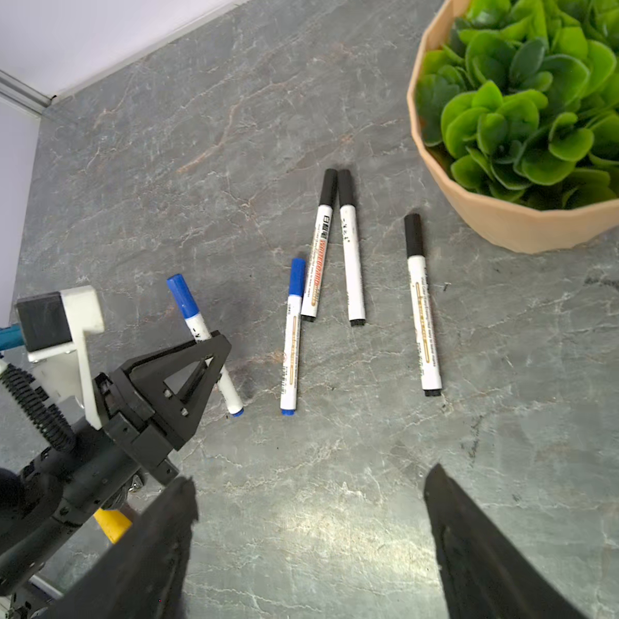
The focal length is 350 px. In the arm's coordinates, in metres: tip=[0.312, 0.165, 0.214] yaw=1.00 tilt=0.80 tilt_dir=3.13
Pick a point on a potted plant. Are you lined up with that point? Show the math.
Potted plant: at (561, 224)
Going straight down, the gripper lands at: (432, 413)
Error right in the image ≈ 0.079 m
Error up in the image ≈ 0.090 m
Image right, in the arm's axes = (cos(yaw), sin(yaw)) = (cos(1.00), sin(1.00)) = (0.540, 0.841)
Image up, in the arm's axes = (-sin(yaw), cos(yaw)) = (-0.841, 0.540)
Move = error right × image right + error up × image up = 0.079 × (0.540, 0.841) + 0.090 × (-0.841, 0.540) = (-0.033, 0.115) m
Target = tip + move = (0.312, 0.165) + (-0.033, 0.115) = (0.279, 0.280) m
Distance to move = √((-0.033)² + 0.115²) = 0.120 m
Lined up (within 0.02 m)? 0.120 ≥ 0.02, so no
